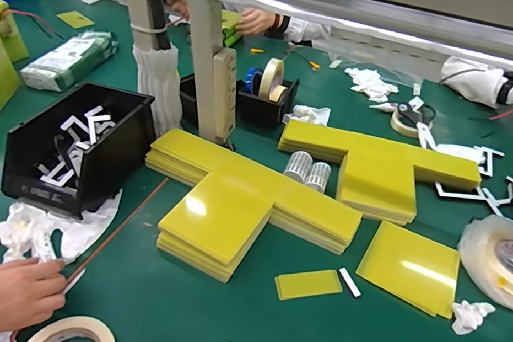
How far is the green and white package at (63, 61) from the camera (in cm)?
96.8
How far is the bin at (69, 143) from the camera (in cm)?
65.8
